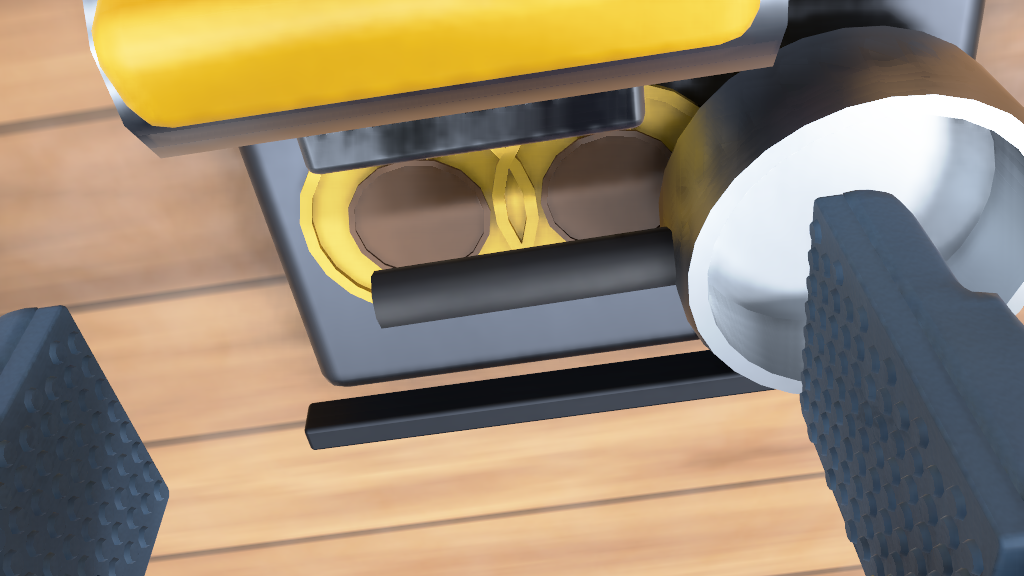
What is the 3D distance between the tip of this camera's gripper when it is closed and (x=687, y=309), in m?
0.16

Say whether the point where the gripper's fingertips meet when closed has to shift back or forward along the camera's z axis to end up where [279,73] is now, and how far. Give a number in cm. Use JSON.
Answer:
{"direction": "back", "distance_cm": 3.3}

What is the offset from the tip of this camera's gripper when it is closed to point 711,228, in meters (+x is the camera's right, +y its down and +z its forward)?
(0.062, -0.026, 0.130)

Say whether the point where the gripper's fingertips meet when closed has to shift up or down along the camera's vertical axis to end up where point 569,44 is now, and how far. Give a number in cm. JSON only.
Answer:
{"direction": "up", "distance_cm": 3.5}

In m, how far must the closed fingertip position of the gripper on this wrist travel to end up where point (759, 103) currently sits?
0.16

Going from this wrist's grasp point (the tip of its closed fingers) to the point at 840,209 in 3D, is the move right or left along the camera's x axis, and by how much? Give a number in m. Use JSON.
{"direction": "right", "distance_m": 0.047}

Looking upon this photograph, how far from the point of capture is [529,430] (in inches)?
17.01

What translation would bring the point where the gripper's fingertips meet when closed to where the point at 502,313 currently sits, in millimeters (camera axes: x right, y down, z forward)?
(4, 0, 219)

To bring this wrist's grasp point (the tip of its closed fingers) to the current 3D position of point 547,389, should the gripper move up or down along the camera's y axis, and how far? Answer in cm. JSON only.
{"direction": "down", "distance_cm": 2.8}

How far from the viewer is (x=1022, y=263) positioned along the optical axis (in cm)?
27.8

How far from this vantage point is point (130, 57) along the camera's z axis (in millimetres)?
95

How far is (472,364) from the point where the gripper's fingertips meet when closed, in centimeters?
23.6

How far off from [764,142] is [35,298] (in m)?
0.29

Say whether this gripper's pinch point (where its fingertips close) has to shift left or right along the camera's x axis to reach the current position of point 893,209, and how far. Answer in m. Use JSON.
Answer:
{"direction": "right", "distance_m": 0.052}

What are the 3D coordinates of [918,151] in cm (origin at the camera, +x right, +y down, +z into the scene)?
(12.2, -4.1, 28.5)

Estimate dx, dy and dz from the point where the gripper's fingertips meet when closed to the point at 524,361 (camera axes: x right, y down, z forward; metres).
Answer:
(0.012, 0.019, 0.236)

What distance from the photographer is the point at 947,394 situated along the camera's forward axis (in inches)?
3.48

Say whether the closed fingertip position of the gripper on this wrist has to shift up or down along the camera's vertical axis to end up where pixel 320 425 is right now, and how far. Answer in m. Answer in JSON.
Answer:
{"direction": "down", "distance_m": 0.042}

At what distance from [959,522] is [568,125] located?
74 millimetres

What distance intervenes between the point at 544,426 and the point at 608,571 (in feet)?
0.38
